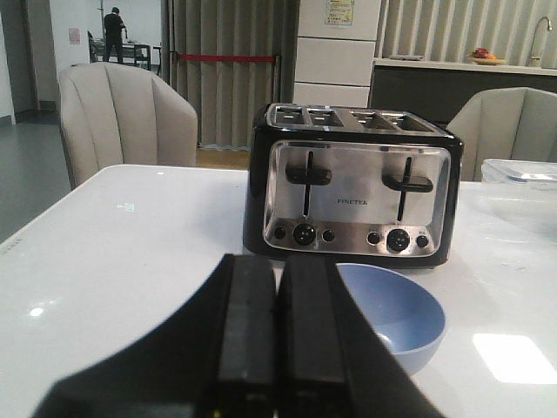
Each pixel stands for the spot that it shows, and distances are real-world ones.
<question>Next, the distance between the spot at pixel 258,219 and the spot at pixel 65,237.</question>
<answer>About 27.3 cm.</answer>
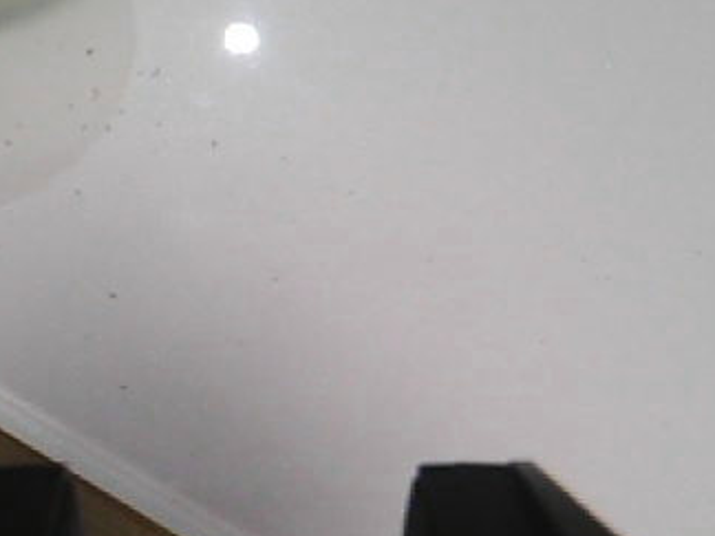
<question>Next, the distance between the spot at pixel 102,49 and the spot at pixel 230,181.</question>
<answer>About 6.4 cm.</answer>
